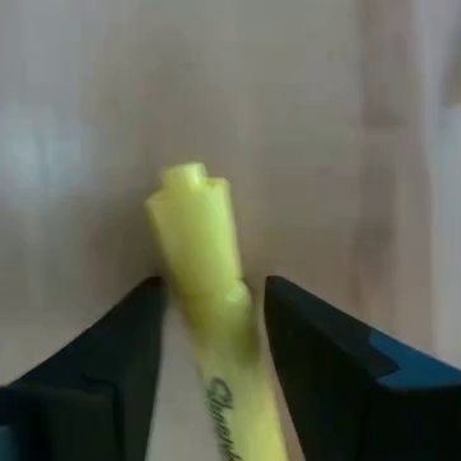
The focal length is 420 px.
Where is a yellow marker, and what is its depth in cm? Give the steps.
Position in the image: (190, 205)
Endpoints: (187, 322), (252, 308)
Apparent size = √((252 - 187)² + (322 - 308)²) = 66 px
True size ≈ 1.5 cm
Distance from the camera = focal length × true size / apparent size = 420 × 1.5 / 66 = 9.5 cm
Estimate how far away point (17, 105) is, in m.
0.093
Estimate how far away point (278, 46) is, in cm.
9.7
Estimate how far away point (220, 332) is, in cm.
9.5
